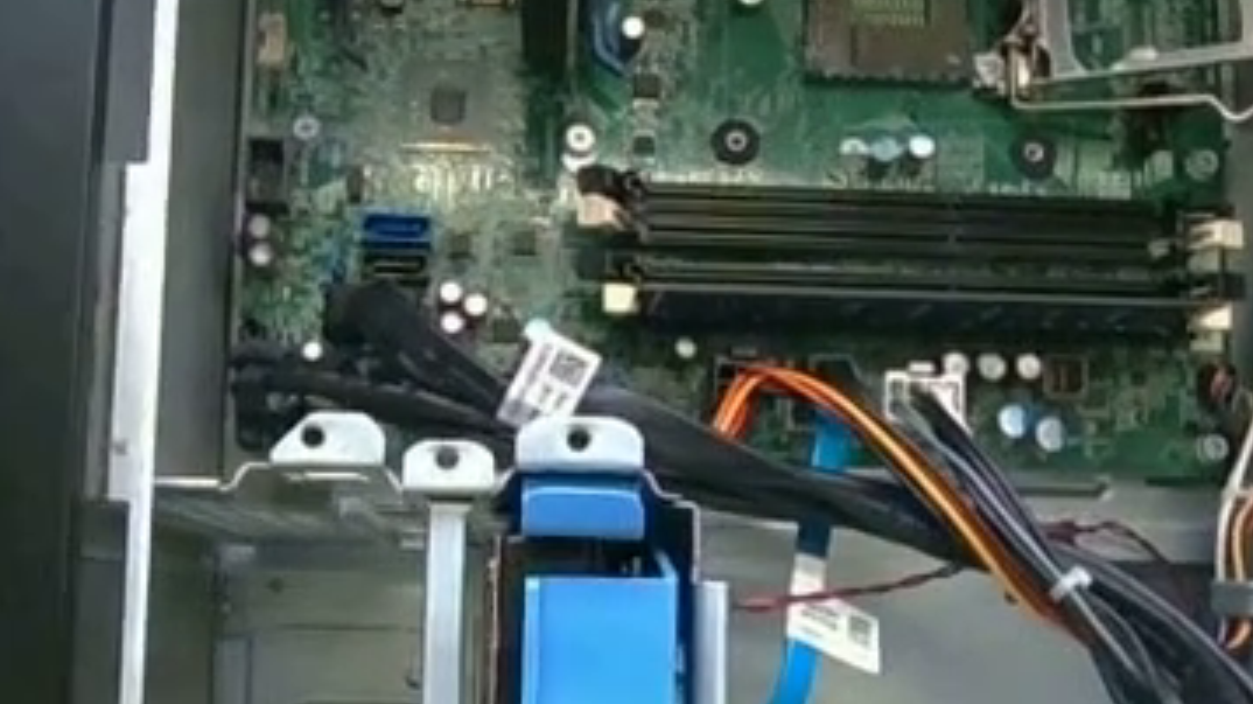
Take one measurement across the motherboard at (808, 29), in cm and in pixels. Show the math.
Physical size ~ 23.9 cm
Edges: (257, 5), (1222, 48)
Apparent size = sqrt((1222 - 257)**2 + (48 - 5)**2) = 966 px
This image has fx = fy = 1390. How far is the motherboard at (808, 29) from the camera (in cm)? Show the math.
Distance = focal length * physical size / apparent size = 1390 * 23.9 / 966 = 34.4 cm
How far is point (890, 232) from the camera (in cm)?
33.4
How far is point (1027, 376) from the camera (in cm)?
33.1
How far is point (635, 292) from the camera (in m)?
0.318
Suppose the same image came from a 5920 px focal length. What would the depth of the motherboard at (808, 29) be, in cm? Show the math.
Distance = focal length * physical size / apparent size = 5920 * 23.9 / 966 = 146.5 cm
